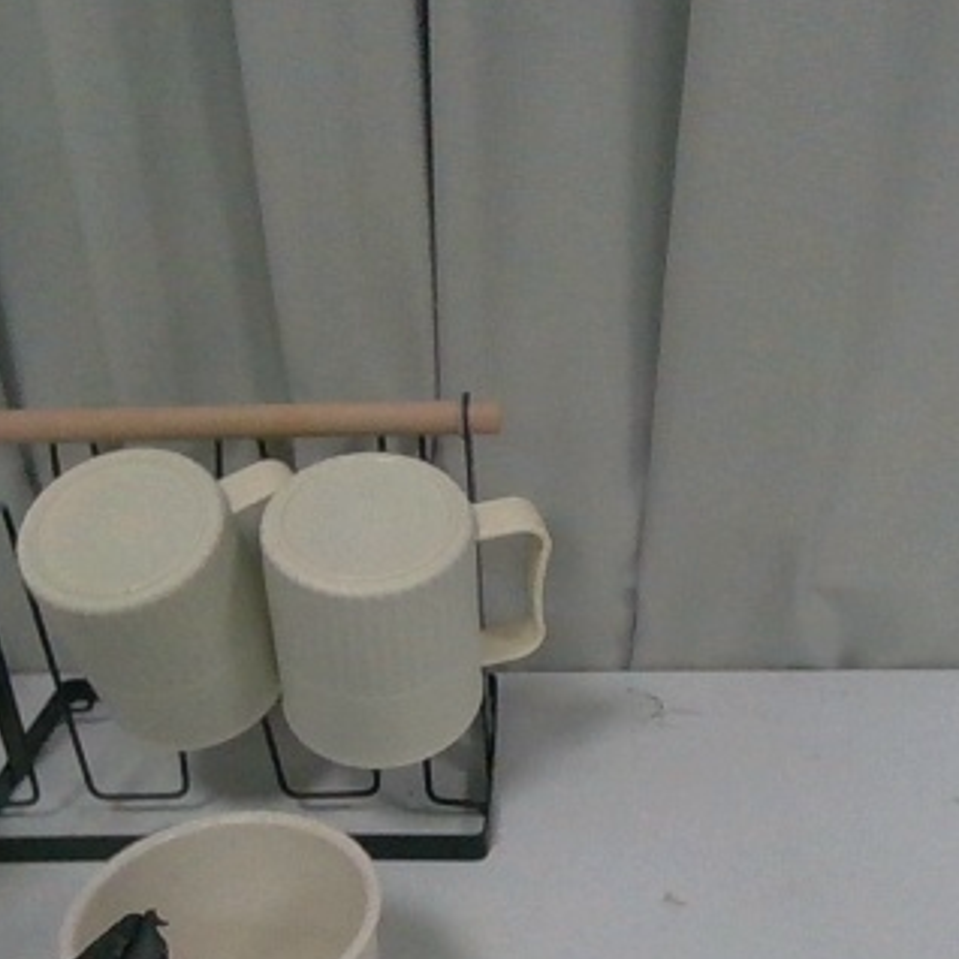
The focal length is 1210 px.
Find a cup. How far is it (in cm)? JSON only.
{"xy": [134, 553], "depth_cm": 42.0}
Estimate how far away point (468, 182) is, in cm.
47.5
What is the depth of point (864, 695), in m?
0.610
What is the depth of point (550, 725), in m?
0.594
